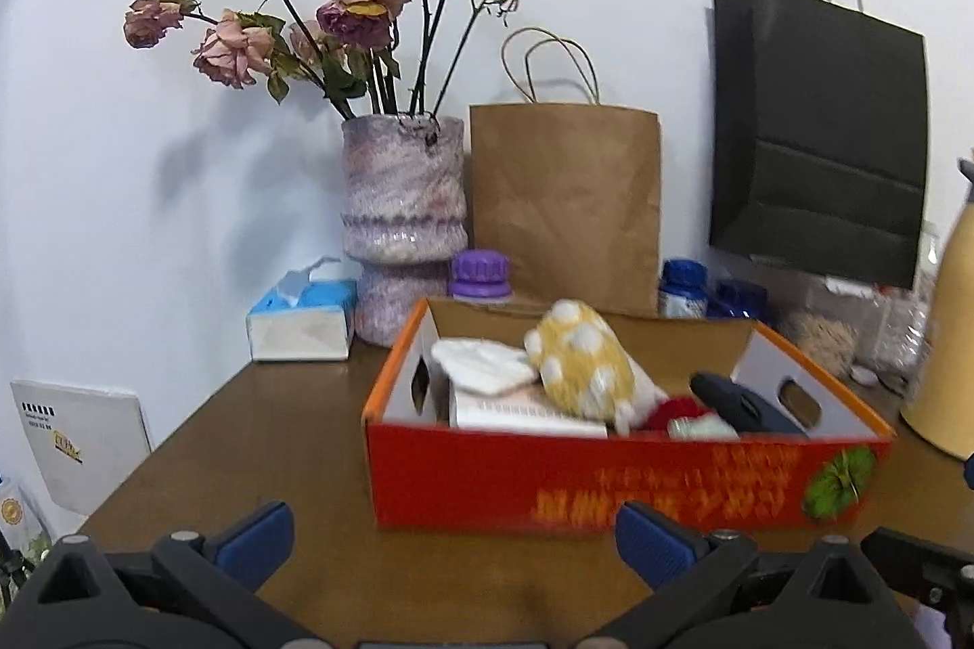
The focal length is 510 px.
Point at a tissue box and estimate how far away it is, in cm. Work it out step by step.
Position in the image: (314, 327)
Edge pixels: (301, 294), (301, 360)
Size in the image = 360 - 294 = 66 px
True size ~ 6.6 cm
Depth = focal length * true size / size in the image = 510 * 6.6 / 66 = 51.0 cm
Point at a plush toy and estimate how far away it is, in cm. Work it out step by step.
Position in the image: (588, 376)
Edge pixels: (553, 401), (621, 345)
Size in the image = sqrt((621 - 553)**2 + (401 - 345)**2) = 88 px
True size ~ 5.4 cm
Depth = focal length * true size / size in the image = 510 * 5.4 / 88 = 31.3 cm
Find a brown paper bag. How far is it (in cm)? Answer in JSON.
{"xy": [566, 181], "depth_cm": 47.8}
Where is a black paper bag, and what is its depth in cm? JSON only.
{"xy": [822, 101], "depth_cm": 36.5}
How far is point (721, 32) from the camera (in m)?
0.413
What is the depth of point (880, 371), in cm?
50.9
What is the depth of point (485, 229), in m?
0.526
